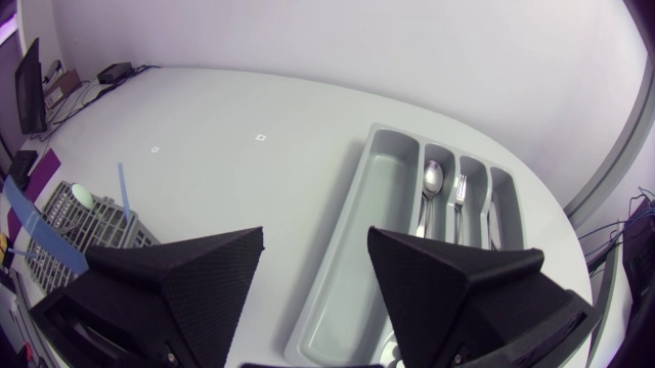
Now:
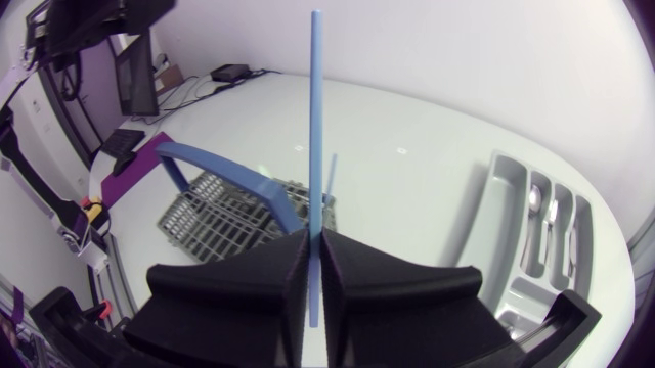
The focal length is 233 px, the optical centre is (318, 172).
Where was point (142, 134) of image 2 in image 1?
[35, 154]
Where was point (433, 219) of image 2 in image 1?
[293, 217]
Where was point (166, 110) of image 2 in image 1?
[55, 124]
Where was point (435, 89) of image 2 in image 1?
[311, 64]
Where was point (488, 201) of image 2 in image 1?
[369, 187]
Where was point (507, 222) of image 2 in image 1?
[396, 209]
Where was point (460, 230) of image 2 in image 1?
[329, 227]
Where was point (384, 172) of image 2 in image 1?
[238, 165]
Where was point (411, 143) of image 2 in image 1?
[275, 127]
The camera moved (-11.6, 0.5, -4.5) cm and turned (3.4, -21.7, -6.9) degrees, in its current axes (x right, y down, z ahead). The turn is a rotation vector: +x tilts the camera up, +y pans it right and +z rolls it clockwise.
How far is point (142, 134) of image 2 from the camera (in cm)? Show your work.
In image 1: (35, 154)
Lens distortion: too large to triangulate
Estimated depth: about 78.2 cm
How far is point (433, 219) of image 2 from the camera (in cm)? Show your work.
In image 1: (293, 217)
Lens distortion: too large to triangulate
Estimated depth: about 35.2 cm
